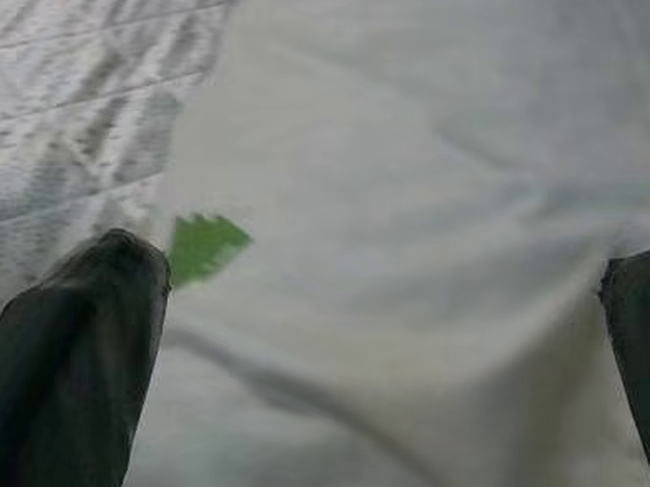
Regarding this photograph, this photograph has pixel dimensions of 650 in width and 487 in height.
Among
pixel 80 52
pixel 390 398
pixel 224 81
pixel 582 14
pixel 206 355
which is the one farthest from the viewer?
pixel 80 52

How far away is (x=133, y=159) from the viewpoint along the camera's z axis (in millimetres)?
473

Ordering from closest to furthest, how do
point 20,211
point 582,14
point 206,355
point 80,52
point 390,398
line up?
point 390,398
point 206,355
point 582,14
point 20,211
point 80,52

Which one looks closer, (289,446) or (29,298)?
(29,298)

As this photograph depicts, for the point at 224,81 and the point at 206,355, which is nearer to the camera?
the point at 206,355

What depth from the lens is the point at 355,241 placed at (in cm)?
22.6

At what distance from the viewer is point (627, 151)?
22.0 centimetres

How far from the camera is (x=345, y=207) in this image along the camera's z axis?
236 millimetres

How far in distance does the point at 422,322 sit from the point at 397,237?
0.107 feet

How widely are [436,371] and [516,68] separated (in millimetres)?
131

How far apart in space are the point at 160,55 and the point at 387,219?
0.421 meters

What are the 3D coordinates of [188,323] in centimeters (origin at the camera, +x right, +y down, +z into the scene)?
(-4.8, 2.8, 23.7)

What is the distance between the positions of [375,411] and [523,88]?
133 millimetres

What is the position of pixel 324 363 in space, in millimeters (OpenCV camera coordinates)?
(0, 36, 204)

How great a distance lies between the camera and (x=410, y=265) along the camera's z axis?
0.212m

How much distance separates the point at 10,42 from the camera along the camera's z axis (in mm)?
572

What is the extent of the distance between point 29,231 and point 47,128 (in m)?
0.110

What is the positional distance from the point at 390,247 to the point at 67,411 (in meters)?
0.160

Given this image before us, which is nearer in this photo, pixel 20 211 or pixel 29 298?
pixel 29 298

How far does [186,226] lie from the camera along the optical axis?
0.893 ft

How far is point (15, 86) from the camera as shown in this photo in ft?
1.710

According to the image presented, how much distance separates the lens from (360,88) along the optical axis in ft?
0.904

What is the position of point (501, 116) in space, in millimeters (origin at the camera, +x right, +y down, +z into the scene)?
(63, -45, 241)
